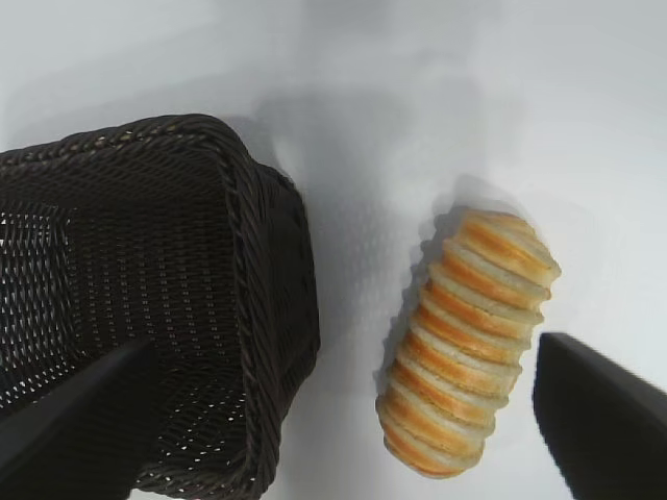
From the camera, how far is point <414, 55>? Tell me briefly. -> Depth: 0.316 m.
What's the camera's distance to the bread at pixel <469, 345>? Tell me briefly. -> Approximately 0.258 m.
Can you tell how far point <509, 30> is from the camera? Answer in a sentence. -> It's 0.295 m away.
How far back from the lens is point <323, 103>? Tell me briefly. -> 0.338 m from the camera.
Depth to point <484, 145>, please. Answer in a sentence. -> I'd estimate 0.298 m.
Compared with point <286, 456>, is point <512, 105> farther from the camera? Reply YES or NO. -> NO
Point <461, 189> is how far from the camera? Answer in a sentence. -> The camera is 0.304 m from point <461, 189>.
